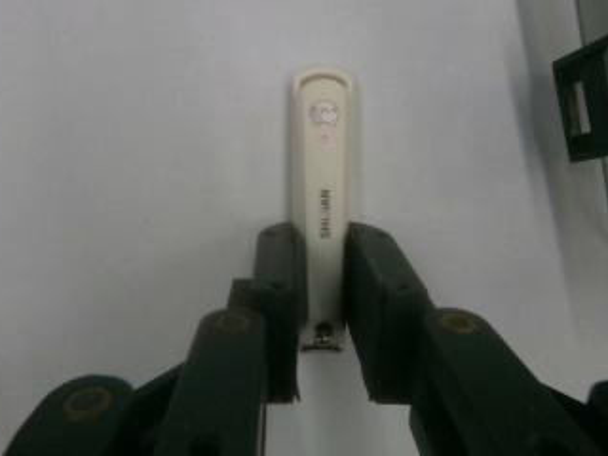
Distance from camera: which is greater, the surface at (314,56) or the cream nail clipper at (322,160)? Checking the surface at (314,56) against the cream nail clipper at (322,160), the farther from the camera turns out to be the surface at (314,56).
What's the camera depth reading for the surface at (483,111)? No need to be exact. Measured from the camera, the surface at (483,111) is 11 centimeters away.
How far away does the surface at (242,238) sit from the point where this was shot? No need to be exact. The surface at (242,238) appears at a camera distance of 11 centimeters.
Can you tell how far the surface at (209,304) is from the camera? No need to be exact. The distance between the lens and the surface at (209,304) is 11 centimeters.
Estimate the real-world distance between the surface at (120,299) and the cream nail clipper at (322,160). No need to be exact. The Euclidean distance from the surface at (120,299) to the cream nail clipper at (322,160) measures 6 centimeters.
